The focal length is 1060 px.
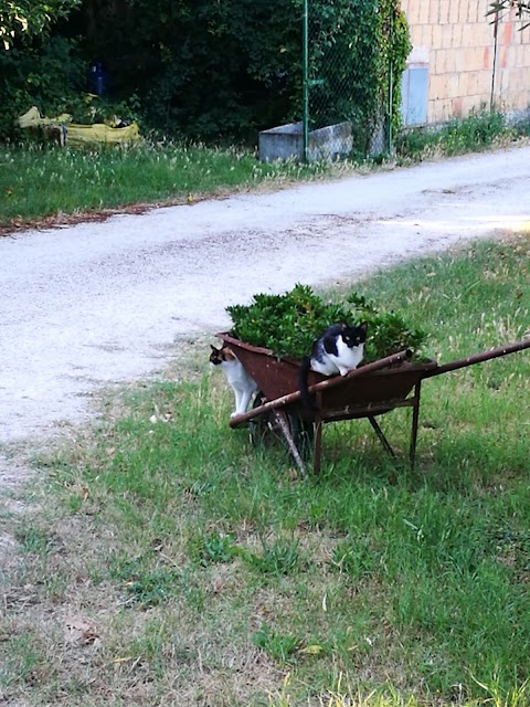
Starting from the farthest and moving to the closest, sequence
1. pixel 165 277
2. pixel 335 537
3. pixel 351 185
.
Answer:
pixel 351 185, pixel 165 277, pixel 335 537

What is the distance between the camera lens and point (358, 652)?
3.63m

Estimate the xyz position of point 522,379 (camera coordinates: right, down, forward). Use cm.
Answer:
(155, 16, 640)

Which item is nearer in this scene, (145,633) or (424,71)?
(145,633)

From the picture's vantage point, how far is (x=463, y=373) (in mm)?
6535

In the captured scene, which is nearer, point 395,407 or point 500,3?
point 500,3

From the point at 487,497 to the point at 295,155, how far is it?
38.1 feet

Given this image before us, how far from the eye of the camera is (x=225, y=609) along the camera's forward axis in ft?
12.8

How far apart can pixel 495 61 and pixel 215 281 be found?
13.9m

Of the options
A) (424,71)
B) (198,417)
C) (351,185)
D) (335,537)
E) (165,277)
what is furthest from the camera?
(424,71)

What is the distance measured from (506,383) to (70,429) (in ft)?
8.42

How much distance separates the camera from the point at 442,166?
16.9 metres

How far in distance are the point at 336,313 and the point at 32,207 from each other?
7.20 meters

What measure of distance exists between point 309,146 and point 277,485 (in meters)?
11.7

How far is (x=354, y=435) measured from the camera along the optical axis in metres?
5.52

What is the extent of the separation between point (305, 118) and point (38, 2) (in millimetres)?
4954

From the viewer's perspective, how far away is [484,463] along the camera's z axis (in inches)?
205

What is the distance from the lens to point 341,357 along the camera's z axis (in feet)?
14.8

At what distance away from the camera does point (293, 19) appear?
54.7 feet

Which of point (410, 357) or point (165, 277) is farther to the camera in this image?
point (165, 277)

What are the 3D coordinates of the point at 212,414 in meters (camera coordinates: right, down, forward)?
(-0.28, 0.33, 5.76)

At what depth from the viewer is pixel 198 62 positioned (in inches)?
725

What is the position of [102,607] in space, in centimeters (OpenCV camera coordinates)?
(-60, 93, 392)
